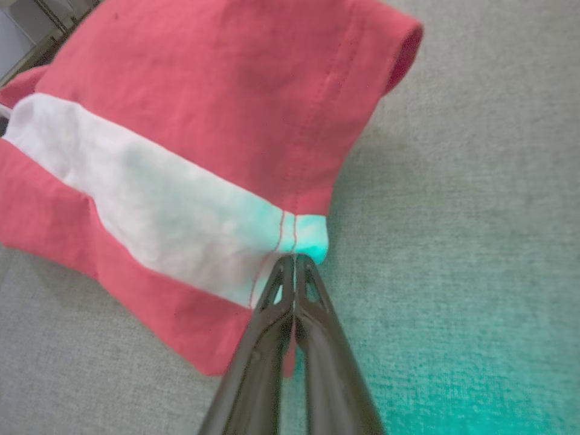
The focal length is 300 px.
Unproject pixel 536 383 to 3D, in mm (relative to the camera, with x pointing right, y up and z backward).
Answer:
(67, -45, -75)

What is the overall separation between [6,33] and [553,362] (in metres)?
2.820

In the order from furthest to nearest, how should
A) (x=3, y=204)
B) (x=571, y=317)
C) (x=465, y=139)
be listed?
(x=3, y=204) → (x=465, y=139) → (x=571, y=317)

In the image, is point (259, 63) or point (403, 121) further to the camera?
point (403, 121)

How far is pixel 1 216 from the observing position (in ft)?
0.464

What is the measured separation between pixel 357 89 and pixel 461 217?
5.6cm

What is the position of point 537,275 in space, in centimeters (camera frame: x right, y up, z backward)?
(7.4, -1.7, -8.6)

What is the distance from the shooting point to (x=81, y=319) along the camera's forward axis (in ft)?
0.470

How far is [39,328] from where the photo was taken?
0.152 meters

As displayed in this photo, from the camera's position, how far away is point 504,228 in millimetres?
96

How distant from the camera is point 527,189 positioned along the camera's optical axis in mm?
99

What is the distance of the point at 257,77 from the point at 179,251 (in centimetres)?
5.9

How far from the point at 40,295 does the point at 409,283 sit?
0.195m

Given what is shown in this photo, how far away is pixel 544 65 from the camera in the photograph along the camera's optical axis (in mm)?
123

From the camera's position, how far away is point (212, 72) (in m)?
0.094

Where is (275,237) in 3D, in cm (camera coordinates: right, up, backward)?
(-0.5, -0.7, -10.0)

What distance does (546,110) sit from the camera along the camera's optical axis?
0.112 meters

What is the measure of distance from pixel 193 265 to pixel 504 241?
0.329 feet

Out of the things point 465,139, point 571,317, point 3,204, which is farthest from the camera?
point 3,204

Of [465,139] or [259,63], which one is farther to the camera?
[465,139]

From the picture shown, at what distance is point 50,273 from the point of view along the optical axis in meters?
0.168

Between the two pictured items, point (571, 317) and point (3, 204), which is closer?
point (571, 317)

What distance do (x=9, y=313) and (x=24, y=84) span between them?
13.4 centimetres
